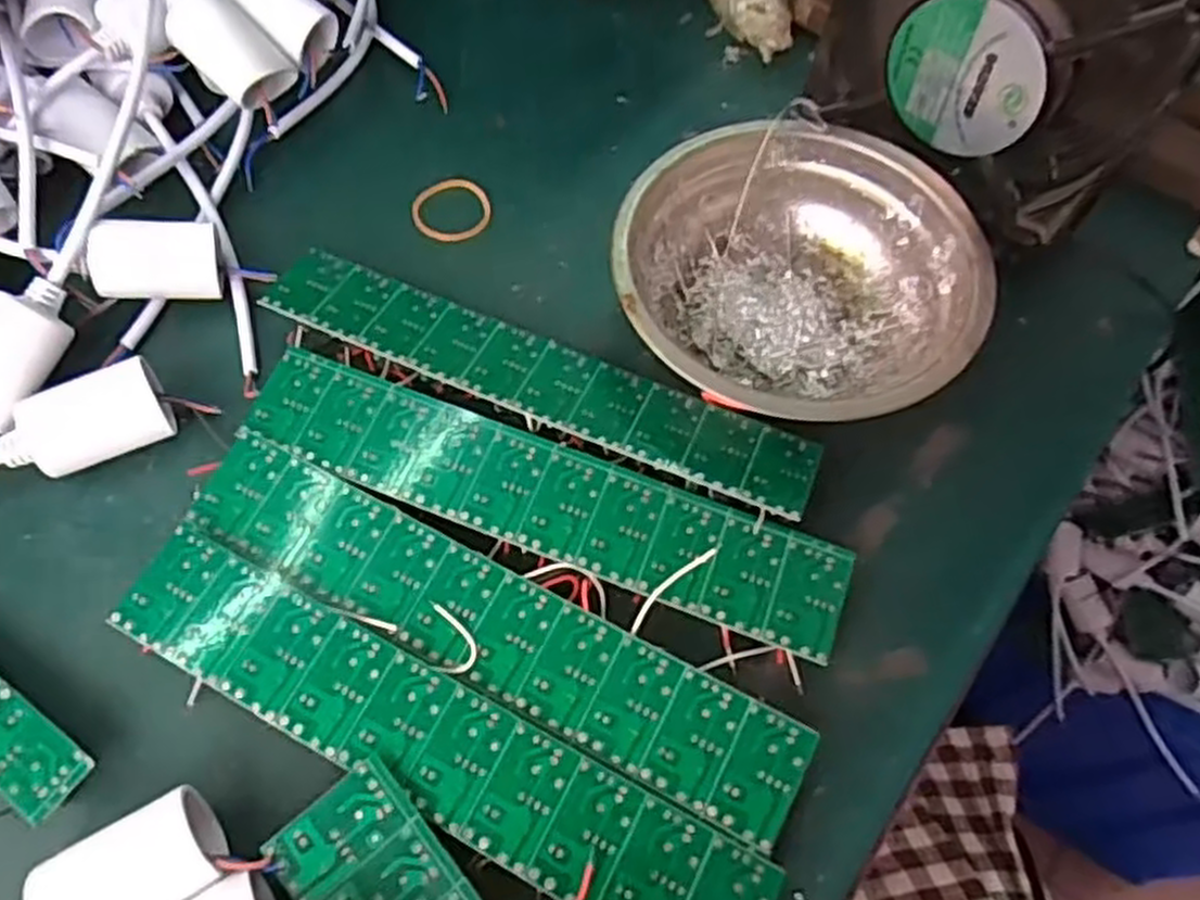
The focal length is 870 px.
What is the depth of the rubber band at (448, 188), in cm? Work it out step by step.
Edge pixels: (410, 210), (492, 210)
Physical size ≈ 3.5 cm
Size in the image = 492 − 410 = 82 px
Distance from the camera = focal length × physical size / size in the image = 870 × 3.5 / 82 = 37.1 cm
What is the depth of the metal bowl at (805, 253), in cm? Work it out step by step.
Edge pixels: (611, 270), (996, 270)
Physical size ≈ 14.2 cm
Size in the image = 996 − 611 = 385 px
Distance from the camera = focal length × physical size / size in the image = 870 × 14.2 / 385 = 32.1 cm
